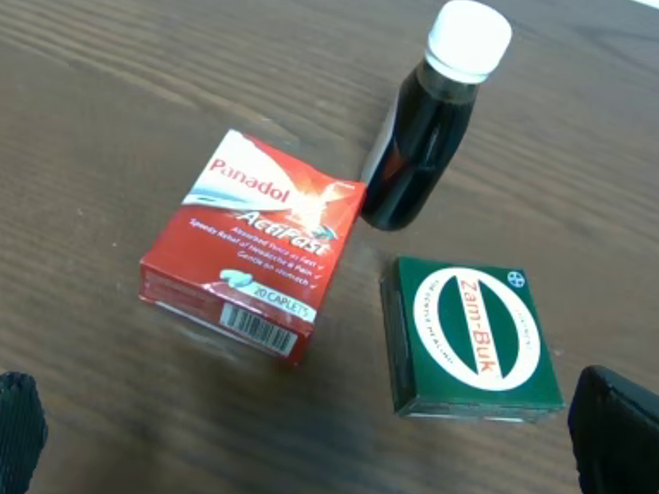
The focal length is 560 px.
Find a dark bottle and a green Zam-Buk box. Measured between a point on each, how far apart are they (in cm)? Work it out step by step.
Dark bottle: at (424, 124), depth ≈ 24.1 cm
Green Zam-Buk box: at (470, 364), depth ≈ 22.1 cm
Gap in the image plane ≈ 9.8 cm
Depth gap = 24.1 - 22.1 = 2.0 cm
Total distance = sqrt(gap in the image plane^2 + depth gap^2) = sqrt(9.8^2 + 2.0^2) = 10.0 cm
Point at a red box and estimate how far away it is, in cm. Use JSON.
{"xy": [241, 260], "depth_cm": 22.3}
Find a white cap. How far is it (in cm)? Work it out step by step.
Pixel: (470, 31)
Edge pixels: (449, 77), (485, 5)
Size in the image = sqrt((485 - 449)^2 + (77 - 5)^2) = 80 px
True size ≈ 3.4 cm
Depth = focal length * true size / size in the image = 560 * 3.4 / 80 = 23.8 cm
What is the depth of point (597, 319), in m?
0.281
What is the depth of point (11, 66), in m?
0.308
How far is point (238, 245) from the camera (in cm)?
22.7
